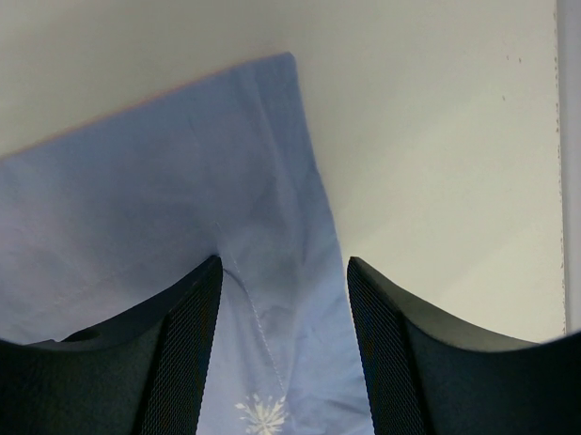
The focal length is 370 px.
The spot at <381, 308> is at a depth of 10 centimeters.
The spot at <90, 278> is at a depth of 13 centimeters.
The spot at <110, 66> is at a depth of 11 centimeters.
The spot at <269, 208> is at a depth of 15 centimeters.
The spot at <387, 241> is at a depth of 18 centimeters.
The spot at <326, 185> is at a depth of 16 centimeters.
